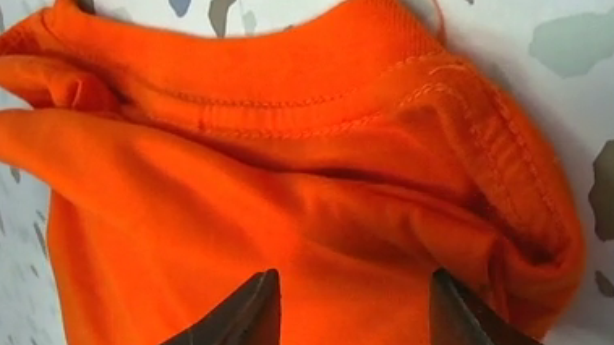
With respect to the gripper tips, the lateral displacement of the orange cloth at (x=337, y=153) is four millimetres left.
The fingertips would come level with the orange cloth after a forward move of thirty-two millimetres.
